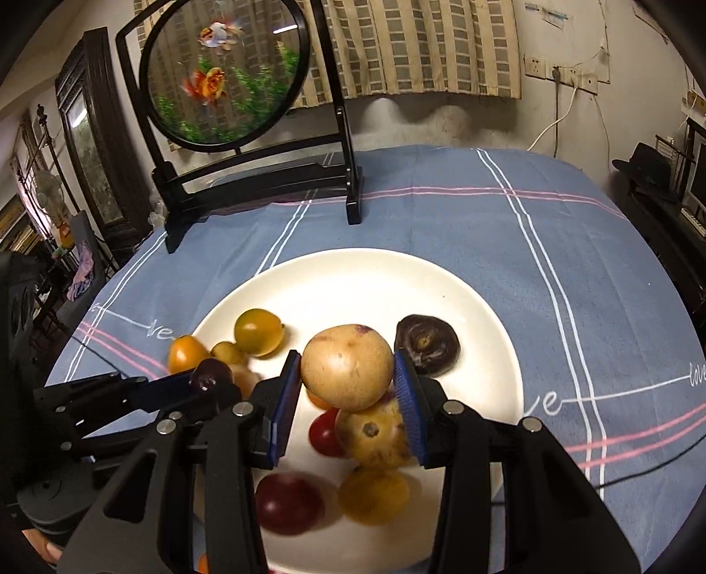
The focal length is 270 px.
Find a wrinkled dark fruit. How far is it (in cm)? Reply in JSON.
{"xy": [426, 345], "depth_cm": 17.3}
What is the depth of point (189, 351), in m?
0.172
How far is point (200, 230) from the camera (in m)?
0.418
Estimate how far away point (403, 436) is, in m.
0.109
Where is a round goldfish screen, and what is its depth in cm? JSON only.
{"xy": [230, 80], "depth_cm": 27.5}
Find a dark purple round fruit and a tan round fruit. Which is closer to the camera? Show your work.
Dark purple round fruit: at (211, 373), depth ≈ 13.6 cm
Tan round fruit: at (349, 371), depth ≈ 10.4 cm
Comparison: 10.4 < 13.6
Answer: tan round fruit
